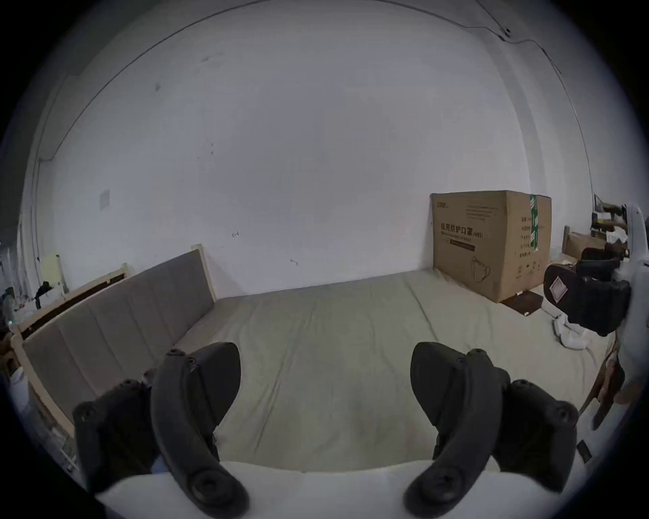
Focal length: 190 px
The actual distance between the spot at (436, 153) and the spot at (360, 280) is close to 38.7 in.
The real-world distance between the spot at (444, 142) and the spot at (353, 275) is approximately 43.8 in.
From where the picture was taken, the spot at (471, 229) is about 30.3 in away.
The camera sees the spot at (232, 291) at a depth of 45.6 in.
